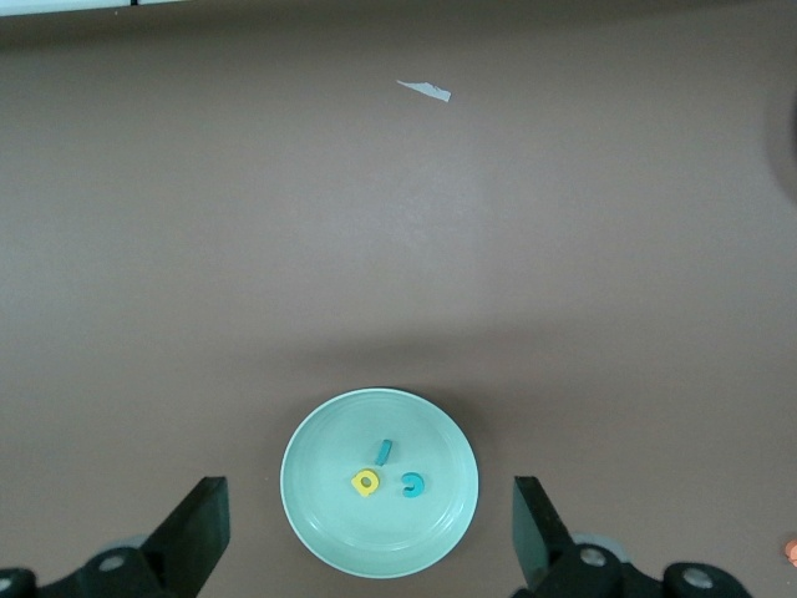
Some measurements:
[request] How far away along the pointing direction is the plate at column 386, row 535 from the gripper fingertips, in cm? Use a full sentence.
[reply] The plate at column 386, row 535 lies ahead of the gripper tips, along the gripper axis, by 32.3 cm.
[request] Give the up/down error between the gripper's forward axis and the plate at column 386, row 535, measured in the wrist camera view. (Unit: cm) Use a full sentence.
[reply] In the gripper's frame, the plate at column 386, row 535 sits relative to its pointing line, up or down, at 20.9 cm down.
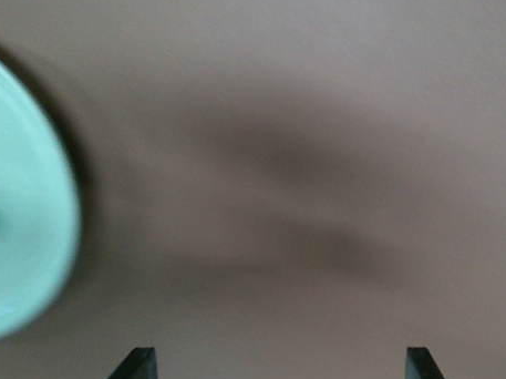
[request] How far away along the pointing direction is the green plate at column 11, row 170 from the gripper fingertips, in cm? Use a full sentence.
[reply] The green plate at column 11, row 170 lies ahead of the gripper tips, along the gripper axis, by 8.2 cm.
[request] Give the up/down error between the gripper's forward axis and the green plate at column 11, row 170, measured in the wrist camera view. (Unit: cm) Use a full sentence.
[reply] In the gripper's frame, the green plate at column 11, row 170 sits relative to its pointing line, up or down, at 6.9 cm up.
